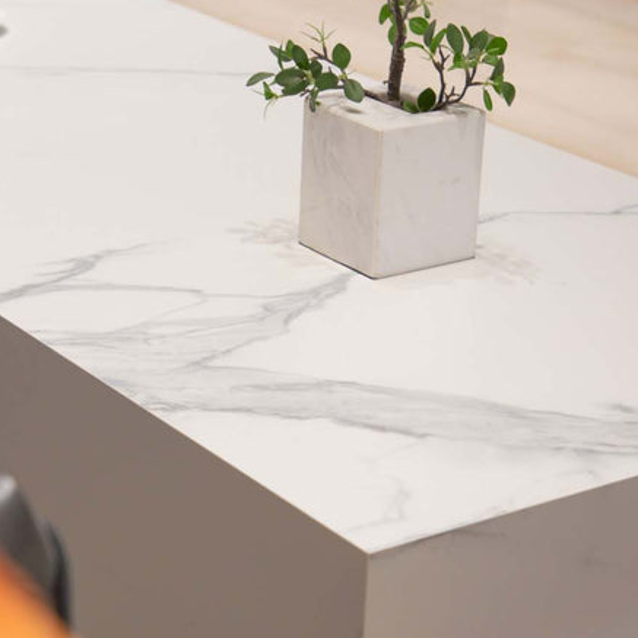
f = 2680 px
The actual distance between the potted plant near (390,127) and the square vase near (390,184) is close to 0.05 m.
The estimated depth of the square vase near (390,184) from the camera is 2.58 m.
